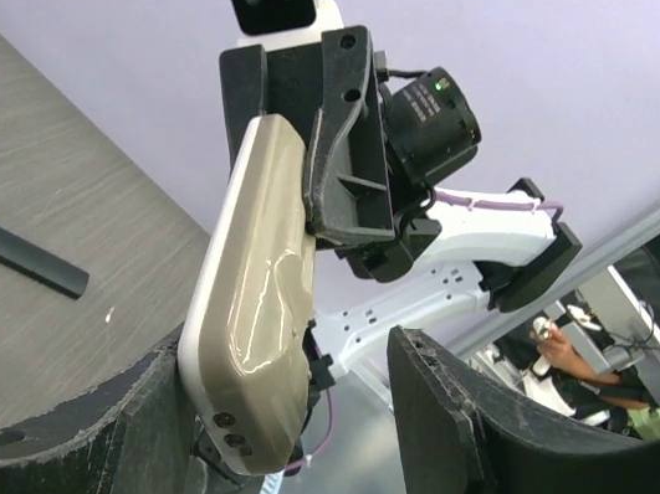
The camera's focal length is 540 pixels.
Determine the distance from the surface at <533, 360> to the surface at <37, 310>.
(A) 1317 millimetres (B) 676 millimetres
A
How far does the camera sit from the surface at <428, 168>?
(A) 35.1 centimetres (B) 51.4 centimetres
A
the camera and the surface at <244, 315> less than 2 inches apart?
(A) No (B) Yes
A
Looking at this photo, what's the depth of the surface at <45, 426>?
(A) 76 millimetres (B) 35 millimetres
A
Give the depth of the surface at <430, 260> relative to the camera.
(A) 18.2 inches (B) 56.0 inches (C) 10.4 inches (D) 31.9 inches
A
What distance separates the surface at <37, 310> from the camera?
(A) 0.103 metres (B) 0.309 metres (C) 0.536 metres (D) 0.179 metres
C
